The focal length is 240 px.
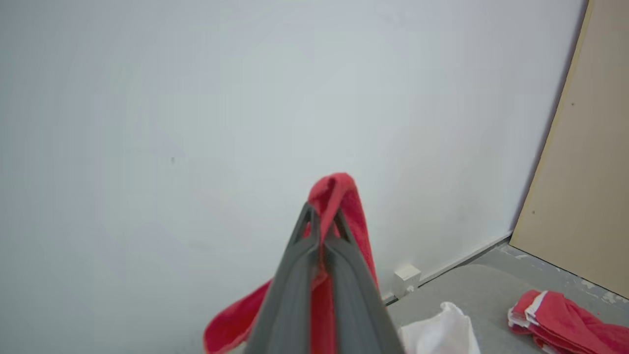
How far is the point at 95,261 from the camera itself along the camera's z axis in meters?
0.33

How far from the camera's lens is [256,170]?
412 millimetres

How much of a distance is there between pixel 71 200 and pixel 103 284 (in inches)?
5.51

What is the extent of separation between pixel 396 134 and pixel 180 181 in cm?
44.0

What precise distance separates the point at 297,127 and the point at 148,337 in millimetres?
446

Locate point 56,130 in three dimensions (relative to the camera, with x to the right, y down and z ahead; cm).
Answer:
(-28.9, -4.8, 26.4)

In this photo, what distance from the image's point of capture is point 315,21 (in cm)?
37.0

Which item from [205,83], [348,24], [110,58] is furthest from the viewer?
[348,24]

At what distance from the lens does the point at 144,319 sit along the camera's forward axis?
1.302 ft

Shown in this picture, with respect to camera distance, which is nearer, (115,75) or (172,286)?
(115,75)

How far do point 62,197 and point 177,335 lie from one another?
31.4cm

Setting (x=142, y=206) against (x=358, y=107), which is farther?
(x=358, y=107)

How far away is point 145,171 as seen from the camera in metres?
0.33

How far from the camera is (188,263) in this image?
405 millimetres

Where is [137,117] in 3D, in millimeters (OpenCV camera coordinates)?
(-218, -69, 302)

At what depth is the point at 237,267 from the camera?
0.46 metres

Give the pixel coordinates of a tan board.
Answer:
(579, 172)

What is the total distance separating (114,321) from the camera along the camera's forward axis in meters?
0.37
